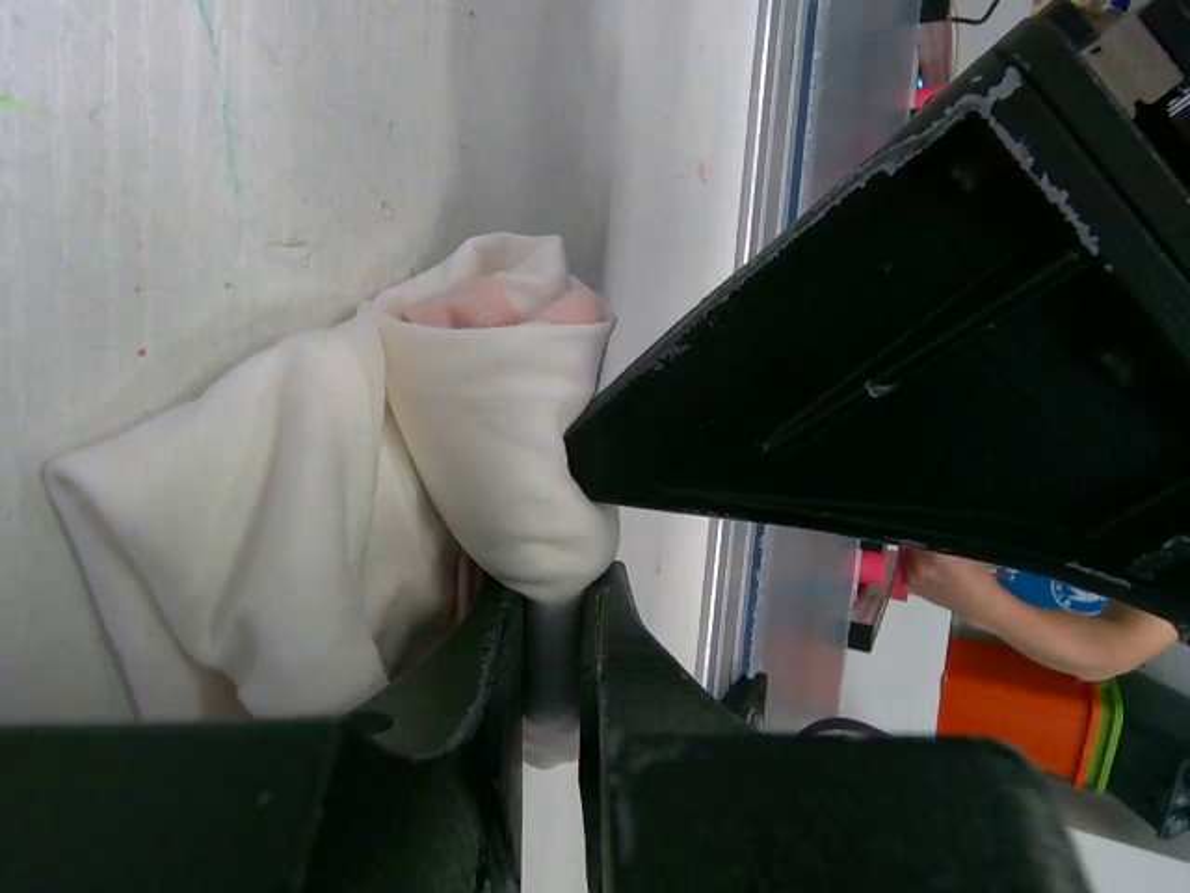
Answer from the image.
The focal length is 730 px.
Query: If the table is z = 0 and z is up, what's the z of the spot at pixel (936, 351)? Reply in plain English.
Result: Relative to the table, the height of the spot at pixel (936, 351) is 0.079 metres.
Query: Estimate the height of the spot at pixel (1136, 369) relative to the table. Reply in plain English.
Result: The spot at pixel (1136, 369) is 0.103 metres above the table.
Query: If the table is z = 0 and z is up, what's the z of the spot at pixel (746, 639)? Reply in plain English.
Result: Relative to the table, the height of the spot at pixel (746, 639) is 0.000 metres.
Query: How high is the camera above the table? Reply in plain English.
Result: The lens's height over the table is 0.083 metres.
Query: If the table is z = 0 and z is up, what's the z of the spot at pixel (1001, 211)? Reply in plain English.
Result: The spot at pixel (1001, 211) is 0.085 metres above the table.
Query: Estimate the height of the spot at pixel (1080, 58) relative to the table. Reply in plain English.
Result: Measured up from the table, the spot at pixel (1080, 58) is at 0.091 metres.
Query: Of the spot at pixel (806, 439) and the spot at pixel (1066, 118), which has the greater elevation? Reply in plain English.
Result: The one that's higher is the spot at pixel (1066, 118).
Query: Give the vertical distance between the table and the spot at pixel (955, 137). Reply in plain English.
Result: Measured up from the table, the spot at pixel (955, 137) is at 0.079 metres.
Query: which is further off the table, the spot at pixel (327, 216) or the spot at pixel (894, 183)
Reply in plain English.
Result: Of the spot at pixel (327, 216) and the spot at pixel (894, 183), the spot at pixel (894, 183) is higher.
